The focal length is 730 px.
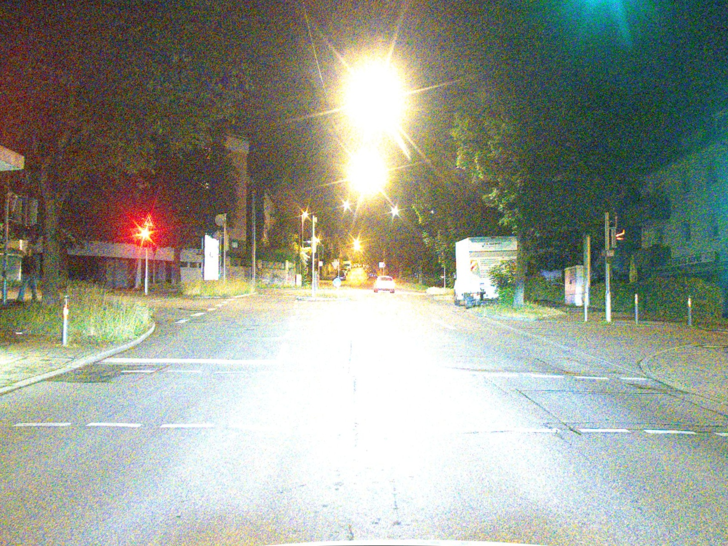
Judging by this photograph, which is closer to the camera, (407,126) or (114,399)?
(114,399)

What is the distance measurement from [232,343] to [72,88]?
21.9ft

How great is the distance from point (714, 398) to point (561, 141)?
2024 cm

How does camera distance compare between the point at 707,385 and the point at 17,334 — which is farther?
the point at 17,334

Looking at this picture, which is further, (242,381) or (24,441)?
(242,381)

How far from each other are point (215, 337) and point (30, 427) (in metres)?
9.58

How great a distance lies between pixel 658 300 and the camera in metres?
27.5

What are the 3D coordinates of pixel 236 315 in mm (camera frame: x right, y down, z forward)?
(-4377, 1375, 25332)

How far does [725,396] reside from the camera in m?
9.40

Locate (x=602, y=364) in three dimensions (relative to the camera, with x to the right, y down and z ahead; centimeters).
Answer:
(429, 157, 1317)

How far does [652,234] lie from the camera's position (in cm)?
4669

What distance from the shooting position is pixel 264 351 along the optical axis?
14.2 metres

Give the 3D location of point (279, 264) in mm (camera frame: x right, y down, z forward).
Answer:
(-8283, -772, 72209)

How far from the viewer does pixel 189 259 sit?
63293 mm

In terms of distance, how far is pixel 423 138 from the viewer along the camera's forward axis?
4258 cm

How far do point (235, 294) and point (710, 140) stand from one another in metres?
25.8

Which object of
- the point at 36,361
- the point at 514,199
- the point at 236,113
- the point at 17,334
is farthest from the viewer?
the point at 514,199

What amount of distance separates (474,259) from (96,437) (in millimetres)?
25803

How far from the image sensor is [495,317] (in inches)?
1027

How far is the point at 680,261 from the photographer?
41864 mm

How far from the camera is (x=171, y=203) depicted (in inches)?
1945

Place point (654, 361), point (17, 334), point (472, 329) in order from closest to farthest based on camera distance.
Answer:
point (654, 361) → point (17, 334) → point (472, 329)

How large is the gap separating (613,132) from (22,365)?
2171 centimetres
